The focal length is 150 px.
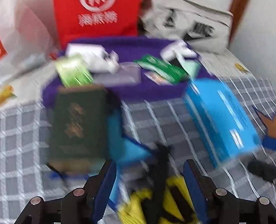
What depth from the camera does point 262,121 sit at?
0.990 ft

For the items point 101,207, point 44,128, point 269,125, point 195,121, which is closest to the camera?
point 101,207

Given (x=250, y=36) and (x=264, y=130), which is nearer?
(x=264, y=130)

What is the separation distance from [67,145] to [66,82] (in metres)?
0.144

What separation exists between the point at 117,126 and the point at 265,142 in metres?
0.233

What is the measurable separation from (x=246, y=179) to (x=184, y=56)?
1.036ft

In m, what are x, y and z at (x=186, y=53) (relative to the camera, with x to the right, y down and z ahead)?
(0.121, -0.152, 0.358)

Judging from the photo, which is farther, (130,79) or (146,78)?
(146,78)

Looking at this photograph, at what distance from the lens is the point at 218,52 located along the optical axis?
47.9 cm

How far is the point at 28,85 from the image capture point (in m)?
0.300

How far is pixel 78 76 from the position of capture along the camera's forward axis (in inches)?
10.71

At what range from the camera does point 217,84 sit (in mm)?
263

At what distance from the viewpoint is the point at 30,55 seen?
0.295 metres

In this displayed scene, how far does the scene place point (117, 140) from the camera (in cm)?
23.9

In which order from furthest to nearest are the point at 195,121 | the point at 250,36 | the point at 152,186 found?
1. the point at 250,36
2. the point at 195,121
3. the point at 152,186

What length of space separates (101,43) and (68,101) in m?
0.248

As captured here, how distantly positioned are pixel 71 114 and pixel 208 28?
1.549ft

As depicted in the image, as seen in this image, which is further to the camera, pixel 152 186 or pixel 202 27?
pixel 202 27

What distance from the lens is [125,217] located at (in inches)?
6.04

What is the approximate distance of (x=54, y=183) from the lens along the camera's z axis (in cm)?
18.2

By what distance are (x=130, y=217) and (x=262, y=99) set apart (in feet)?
1.547

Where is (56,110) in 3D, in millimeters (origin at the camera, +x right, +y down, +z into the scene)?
(-113, -3, 191)

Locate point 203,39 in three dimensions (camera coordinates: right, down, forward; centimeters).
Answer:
(20.6, -24.1, 42.7)
